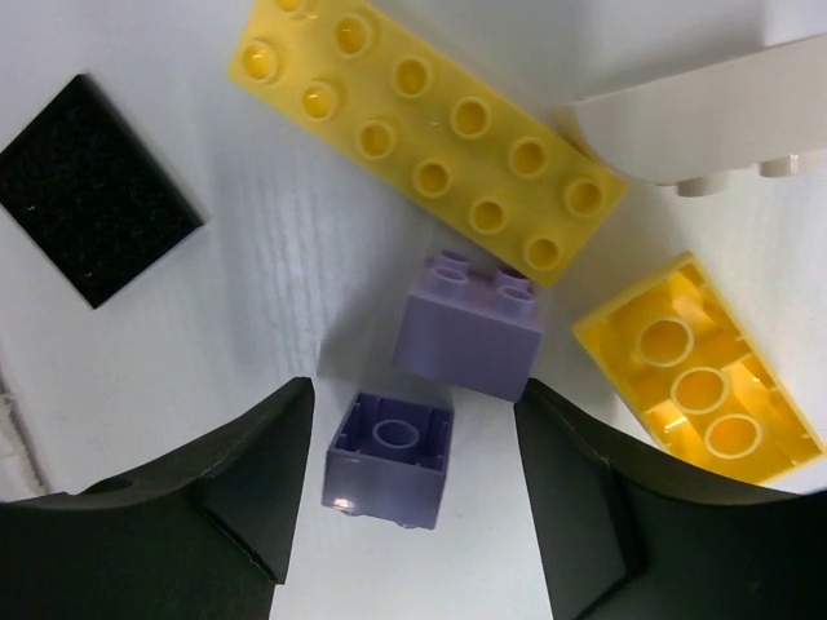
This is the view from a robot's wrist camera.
Between the upturned yellow brick at (698, 375) and the flat black square, the end effector is closest to the upturned yellow brick.
Between the white brick at (698, 123) and the long yellow plate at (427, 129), the end effector is closest to the long yellow plate.
To line the gripper up with the upside-down pale purple brick at (390, 460), it needs to move 0.6 cm left.
